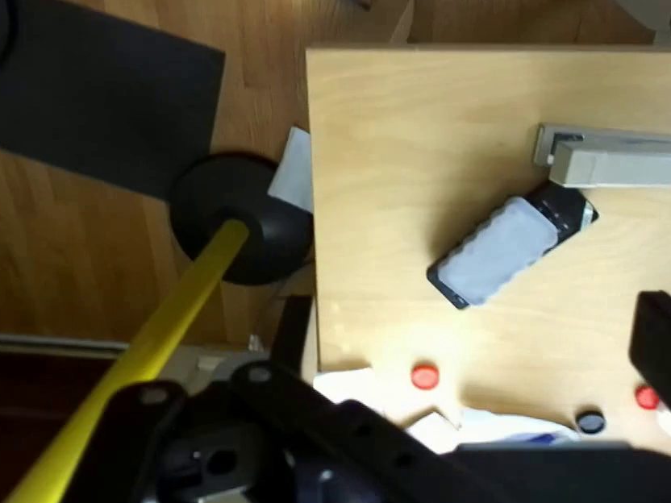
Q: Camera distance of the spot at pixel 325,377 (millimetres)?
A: Roughly 690 millimetres.
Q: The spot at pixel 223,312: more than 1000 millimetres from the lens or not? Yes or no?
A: Yes
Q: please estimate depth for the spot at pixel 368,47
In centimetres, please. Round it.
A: 49 centimetres, roughly.
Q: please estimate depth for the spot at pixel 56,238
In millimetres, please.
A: Roughly 1556 millimetres from the viewpoint.
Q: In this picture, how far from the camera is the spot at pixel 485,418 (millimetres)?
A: The camera is 678 millimetres from the spot at pixel 485,418.
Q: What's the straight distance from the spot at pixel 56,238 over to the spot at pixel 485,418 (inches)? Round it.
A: I'd say 50 inches.
